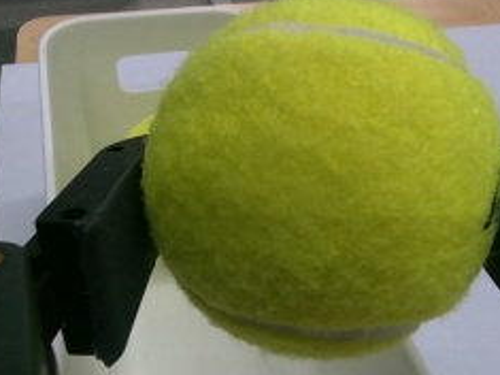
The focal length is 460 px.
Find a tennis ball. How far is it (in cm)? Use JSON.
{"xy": [326, 156], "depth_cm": 7.3}
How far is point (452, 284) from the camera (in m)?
0.08
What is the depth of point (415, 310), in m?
0.08
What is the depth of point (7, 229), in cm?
25.0
